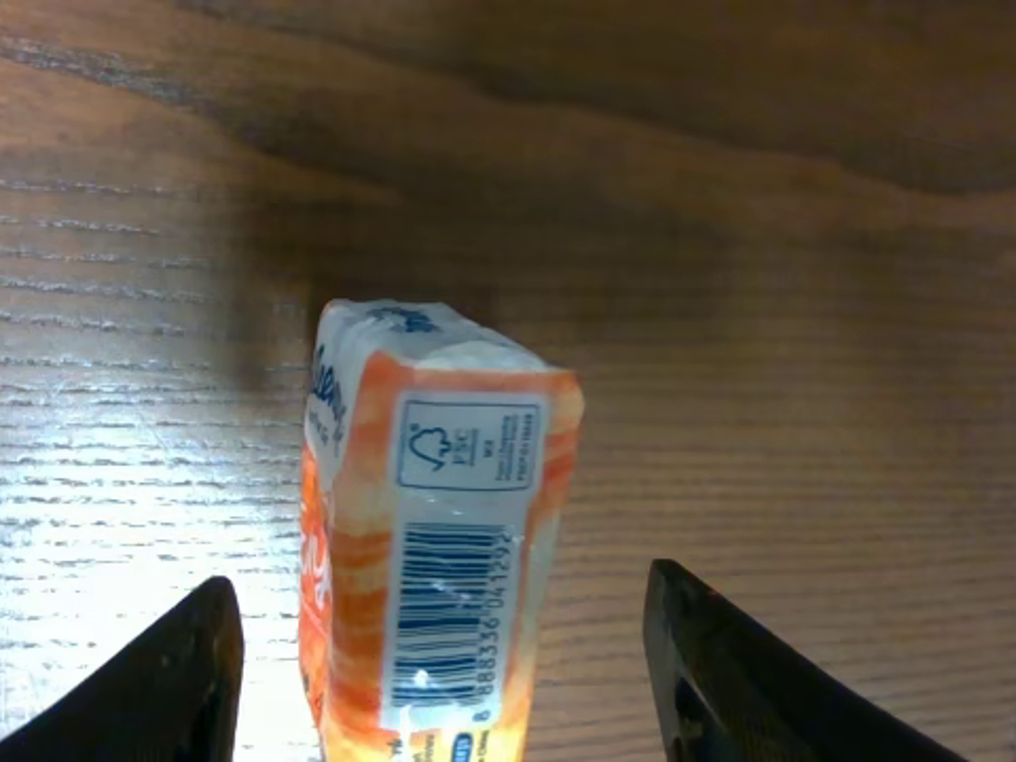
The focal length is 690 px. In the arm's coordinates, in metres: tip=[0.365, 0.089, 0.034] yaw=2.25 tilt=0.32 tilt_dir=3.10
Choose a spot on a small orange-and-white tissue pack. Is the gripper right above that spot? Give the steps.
Small orange-and-white tissue pack: at (445, 413)
Spot straight below the gripper: (426, 630)
Error right in the picture ~ -0.001 m
Error up in the picture ~ 0.034 m
Picture right, in the arm's axes = (cos(yaw), sin(yaw)) = (cos(2.25), sin(2.25)) = (-0.628, 0.778)
Picture up, in the arm's axes = (-sin(yaw), cos(yaw)) = (-0.778, -0.628)
Move = error right * picture right + error up * picture up = -0.001 * (-0.628, 0.778) + 0.034 * (-0.778, -0.628) = (-0.026, -0.022) m
Goal = tip + move = (0.365, 0.089) + (-0.026, -0.022) = (0.339, 0.067) m
Length of the move = sqrt((-0.026)**2 + (-0.022)**2) = 0.034 m
Lined up (within 0.02 m)? 0.034 >= 0.02, so no
